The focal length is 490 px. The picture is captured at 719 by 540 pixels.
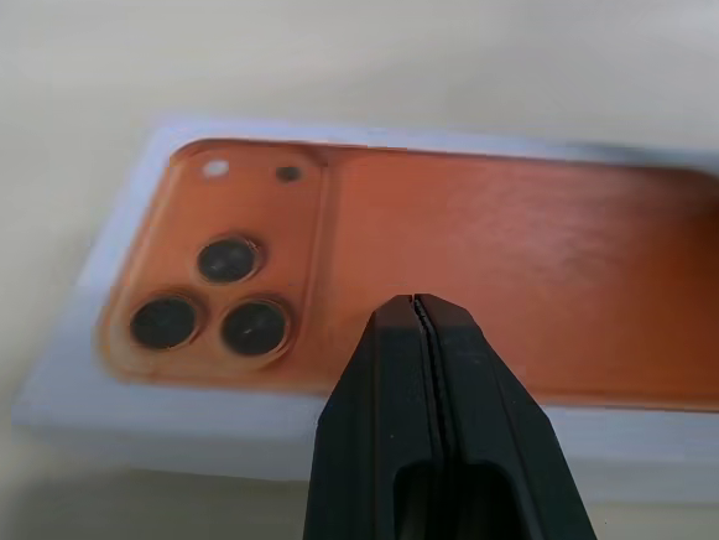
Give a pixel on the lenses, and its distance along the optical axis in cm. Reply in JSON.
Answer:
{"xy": [255, 327], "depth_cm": 10.4}

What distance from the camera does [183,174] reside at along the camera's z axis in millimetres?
131

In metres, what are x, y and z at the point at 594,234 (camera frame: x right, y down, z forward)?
(0.058, -0.009, 0.120)

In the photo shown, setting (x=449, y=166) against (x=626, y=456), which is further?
(x=449, y=166)

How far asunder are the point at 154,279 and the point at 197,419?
37 mm

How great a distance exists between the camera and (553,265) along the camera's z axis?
114 mm

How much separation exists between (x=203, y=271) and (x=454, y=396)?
0.07 m

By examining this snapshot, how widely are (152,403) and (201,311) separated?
0.02m

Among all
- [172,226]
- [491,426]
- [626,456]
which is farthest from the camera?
[172,226]

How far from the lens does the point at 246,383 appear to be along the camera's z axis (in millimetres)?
96

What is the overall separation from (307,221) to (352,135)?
0.106 ft

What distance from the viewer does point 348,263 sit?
0.12 meters

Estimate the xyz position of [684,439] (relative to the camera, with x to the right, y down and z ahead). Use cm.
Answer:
(6.0, 3.1, 8.8)

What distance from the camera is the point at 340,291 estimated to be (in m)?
0.11

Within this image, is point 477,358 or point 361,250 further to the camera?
point 361,250

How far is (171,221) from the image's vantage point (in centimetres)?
12.3

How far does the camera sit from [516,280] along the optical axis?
11.2cm

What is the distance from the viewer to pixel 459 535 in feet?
0.20
